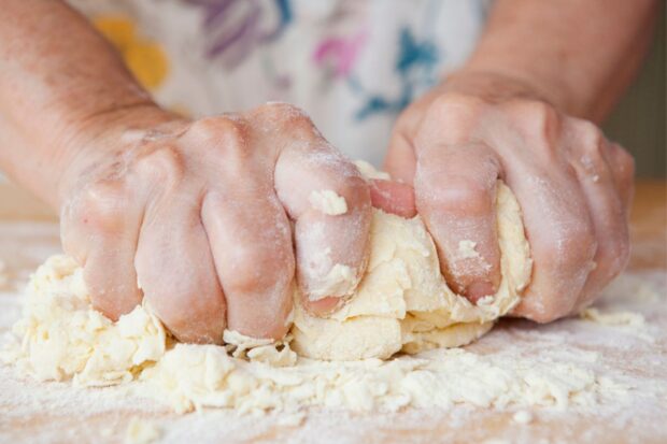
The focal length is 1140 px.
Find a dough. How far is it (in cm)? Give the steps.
Position in the image: (414, 294)
Endpoints: (294, 347), (526, 242)
Size in pixels = sqrt((526 - 294)^2 + (347 - 242)^2) = 255 px
Real size ≈ 7.5 cm
Distance = focal length * real size / size in pixels = 1140 * 7.5 / 255 = 33.5 cm
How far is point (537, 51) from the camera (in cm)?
44.8
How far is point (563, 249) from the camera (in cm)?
34.8
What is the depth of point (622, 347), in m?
0.35
